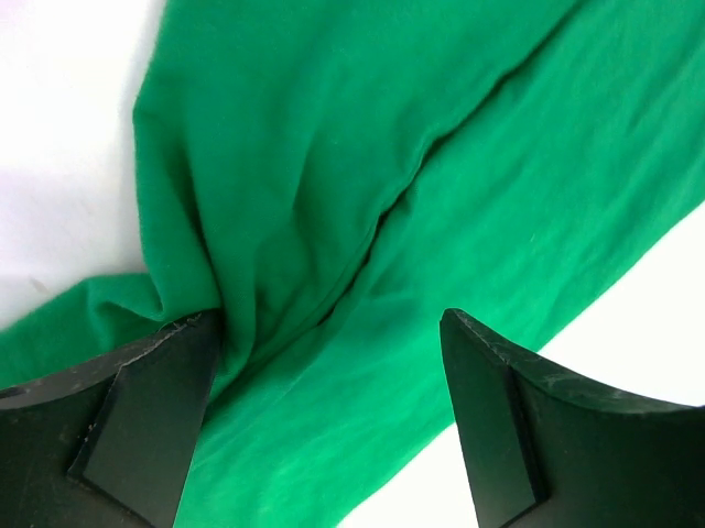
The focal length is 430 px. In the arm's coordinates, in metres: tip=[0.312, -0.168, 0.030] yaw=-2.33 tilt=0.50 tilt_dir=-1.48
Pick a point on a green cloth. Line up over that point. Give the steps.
Green cloth: pixel (360, 167)
Spot straight below the gripper: (323, 307)
Offset right in the image ~ 0.013 m
Offset up in the image ~ 0.050 m
Image right, in the arm's axes = (cos(yaw), sin(yaw)) = (cos(-2.33), sin(-2.33)) = (-0.688, -0.725)
Image up, in the arm's axes = (-sin(yaw), cos(yaw)) = (0.725, -0.688)
Move = offset right * image right + offset up * image up = 0.013 * (-0.688, -0.725) + 0.050 * (0.725, -0.688) = (0.027, -0.044) m
New position = tip + move = (0.312, -0.168) + (0.027, -0.044) = (0.339, -0.212) m
Distance to move = sqrt(0.027**2 + (-0.044)**2) = 0.052 m
Already lined up (within 0.02 m)? 0.052 >= 0.02, so no
